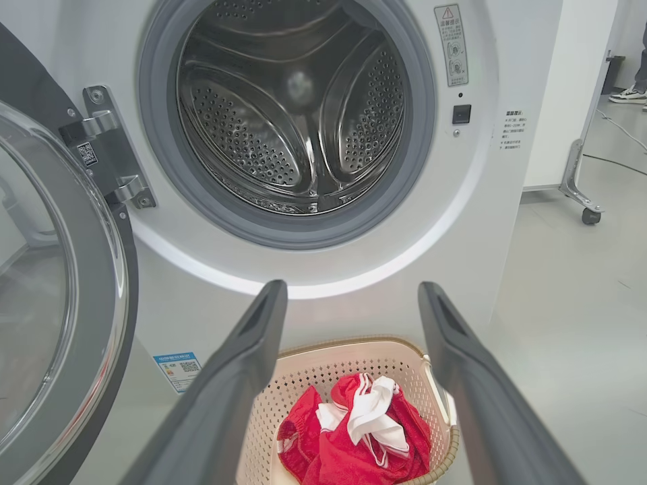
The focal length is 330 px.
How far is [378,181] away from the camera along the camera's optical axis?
451mm

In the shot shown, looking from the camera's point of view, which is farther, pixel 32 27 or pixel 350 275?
pixel 350 275

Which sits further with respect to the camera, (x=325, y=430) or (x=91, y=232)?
(x=325, y=430)

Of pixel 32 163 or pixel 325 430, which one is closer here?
pixel 32 163

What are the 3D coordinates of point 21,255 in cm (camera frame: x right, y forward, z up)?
(-21.8, 25.5, -0.9)

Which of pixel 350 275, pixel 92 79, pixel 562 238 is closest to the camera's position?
pixel 92 79

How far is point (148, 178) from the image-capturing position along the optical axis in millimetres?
409

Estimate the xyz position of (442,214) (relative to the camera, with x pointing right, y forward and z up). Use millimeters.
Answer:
(164, 445, 37)

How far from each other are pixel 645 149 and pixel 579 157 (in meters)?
0.87

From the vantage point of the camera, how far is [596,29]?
77.7cm

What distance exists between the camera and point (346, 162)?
0.76 metres

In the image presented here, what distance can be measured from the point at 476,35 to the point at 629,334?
68.8cm

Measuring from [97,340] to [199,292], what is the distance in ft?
0.70

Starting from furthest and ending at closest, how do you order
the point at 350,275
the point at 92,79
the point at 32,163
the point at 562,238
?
the point at 562,238 → the point at 350,275 → the point at 92,79 → the point at 32,163

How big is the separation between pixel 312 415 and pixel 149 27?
1.687 ft

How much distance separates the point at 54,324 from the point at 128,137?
0.670ft

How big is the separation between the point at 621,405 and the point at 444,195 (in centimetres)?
48.3

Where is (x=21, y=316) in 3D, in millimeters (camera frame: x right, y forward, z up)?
(-222, 260, -54)

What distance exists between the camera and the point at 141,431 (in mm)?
595

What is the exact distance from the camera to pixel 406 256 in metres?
0.47

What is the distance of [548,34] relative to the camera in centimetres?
31.1

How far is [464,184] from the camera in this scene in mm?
418

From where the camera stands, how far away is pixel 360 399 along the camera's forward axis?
42.2 cm
